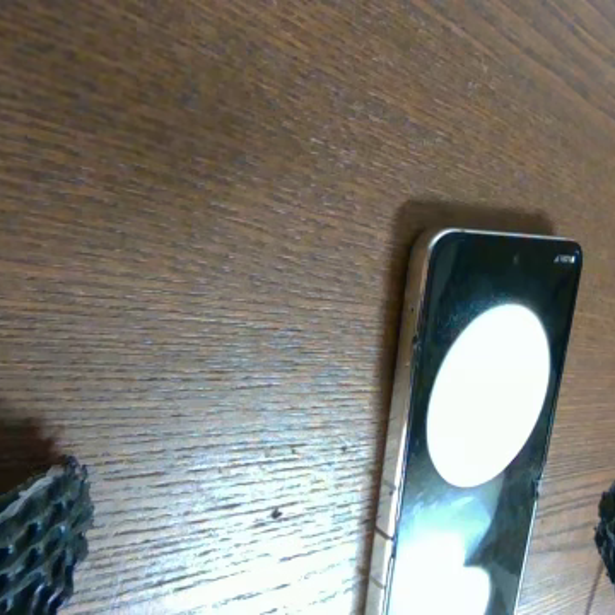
How far ahead of your fingertips is the phone, counting only the way the gripper faces? Round it.
Answer:
7 centimetres
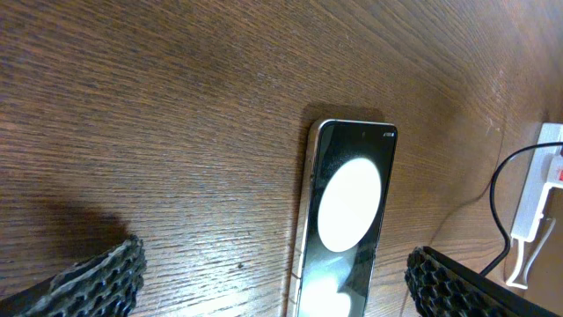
How far ahead of your fingertips is the phone, counting only the way the gripper faces? Round it.
Answer:
7 centimetres
